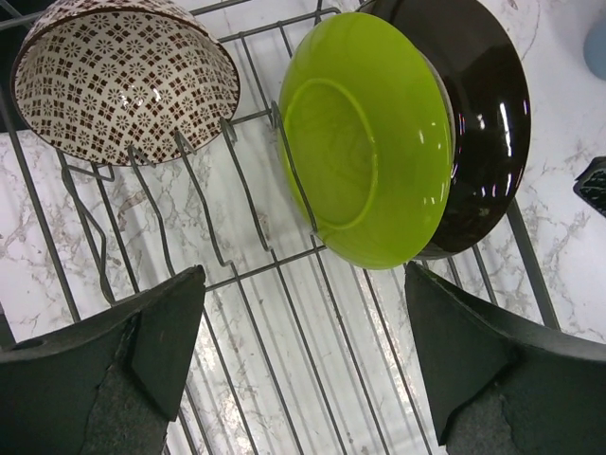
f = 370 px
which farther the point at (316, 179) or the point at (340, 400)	The point at (340, 400)
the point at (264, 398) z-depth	291 mm
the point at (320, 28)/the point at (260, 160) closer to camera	The point at (320, 28)
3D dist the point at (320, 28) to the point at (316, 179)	84 mm
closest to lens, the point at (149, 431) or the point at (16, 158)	The point at (149, 431)
